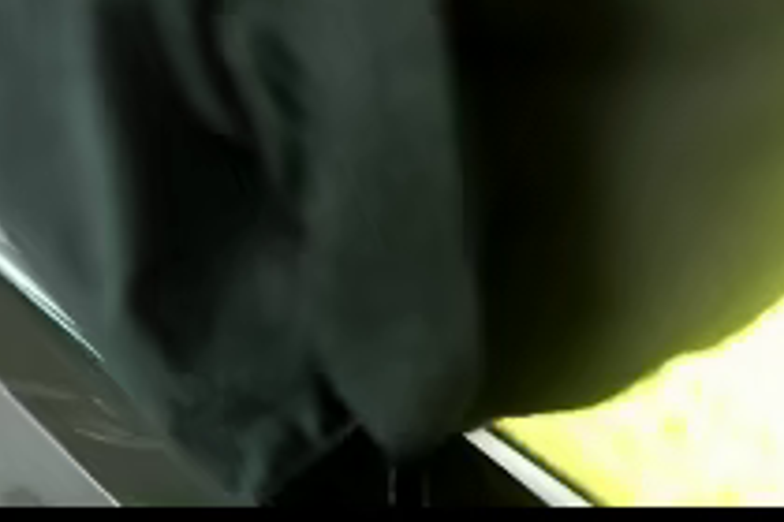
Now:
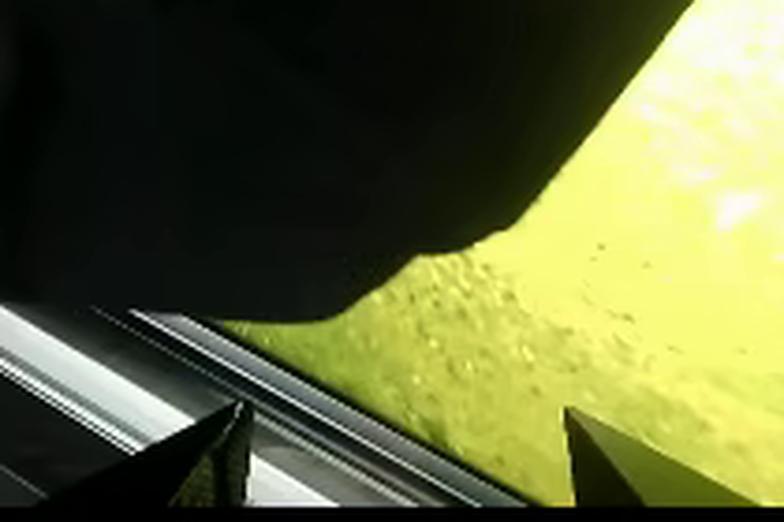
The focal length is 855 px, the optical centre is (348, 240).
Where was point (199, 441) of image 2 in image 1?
on the gripper
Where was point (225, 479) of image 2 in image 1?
on the gripper
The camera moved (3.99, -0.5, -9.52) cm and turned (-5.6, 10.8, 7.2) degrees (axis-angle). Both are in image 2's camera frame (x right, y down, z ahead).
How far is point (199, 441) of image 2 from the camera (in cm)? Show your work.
Same point in image 1: it moves with the camera, so can't triangulate
Depth by eye ≈ 16.6 cm
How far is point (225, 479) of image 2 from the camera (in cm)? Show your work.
Same point in image 1: it moves with the camera, so can't triangulate
Depth by eye ≈ 17.5 cm
